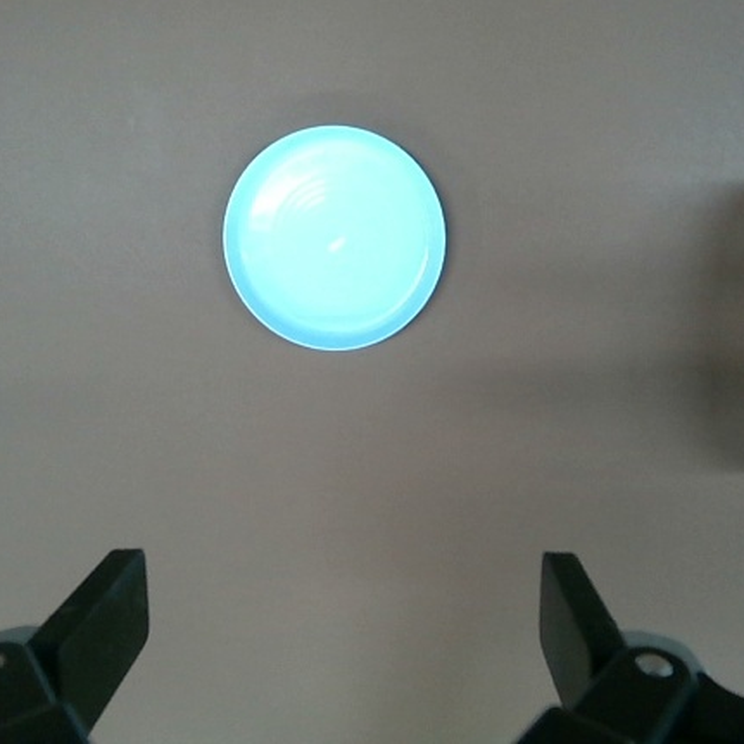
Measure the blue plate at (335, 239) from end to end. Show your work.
True size ≈ 18.6 cm
Endpoints: (334, 126), (334, 351)
Apparent size = 351 - 126 = 225 px
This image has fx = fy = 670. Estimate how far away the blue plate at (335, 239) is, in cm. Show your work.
Distance = focal length * true size / apparent size = 670 * 18.6 / 225 = 55.4 cm
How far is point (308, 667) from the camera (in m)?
0.643
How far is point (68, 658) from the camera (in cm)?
11.5
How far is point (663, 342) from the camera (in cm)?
58.3
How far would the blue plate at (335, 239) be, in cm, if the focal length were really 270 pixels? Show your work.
Distance = focal length * true size / apparent size = 270 * 18.6 / 225 = 22.3 cm
